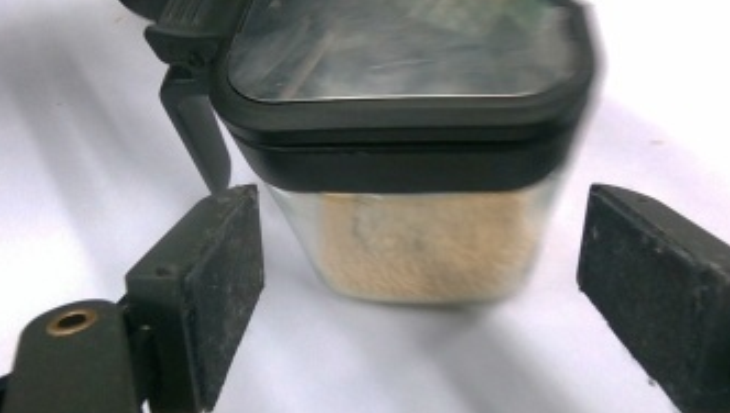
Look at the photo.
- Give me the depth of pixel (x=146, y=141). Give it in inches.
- 8.3 in
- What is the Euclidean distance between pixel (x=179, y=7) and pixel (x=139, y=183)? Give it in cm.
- 9.4 cm
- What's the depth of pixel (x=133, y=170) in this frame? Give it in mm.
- 204 mm
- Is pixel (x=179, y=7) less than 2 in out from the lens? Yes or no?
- No
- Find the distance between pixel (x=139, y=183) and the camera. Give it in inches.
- 7.9 in
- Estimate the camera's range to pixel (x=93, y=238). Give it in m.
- 0.188 m
